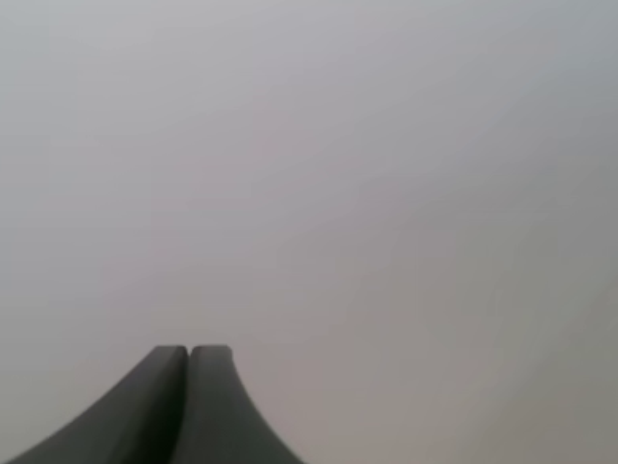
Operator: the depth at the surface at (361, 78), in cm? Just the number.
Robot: 48.0
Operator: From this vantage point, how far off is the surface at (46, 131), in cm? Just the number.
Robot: 47.8
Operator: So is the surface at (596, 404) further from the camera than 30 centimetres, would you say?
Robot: Yep.
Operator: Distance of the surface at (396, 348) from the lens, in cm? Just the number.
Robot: 53.9
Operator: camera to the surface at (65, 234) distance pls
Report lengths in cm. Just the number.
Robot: 50.3
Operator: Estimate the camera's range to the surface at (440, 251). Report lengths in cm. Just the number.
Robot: 51.8
